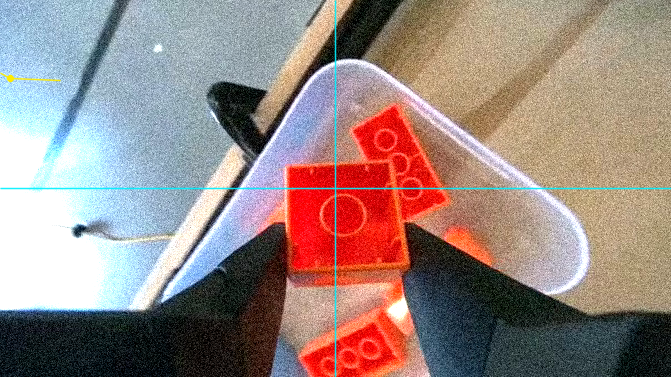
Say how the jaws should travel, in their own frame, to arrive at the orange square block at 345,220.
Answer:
0.2 centimeters to the left / 1.0 centimeters up / 0.6 centimeters back.
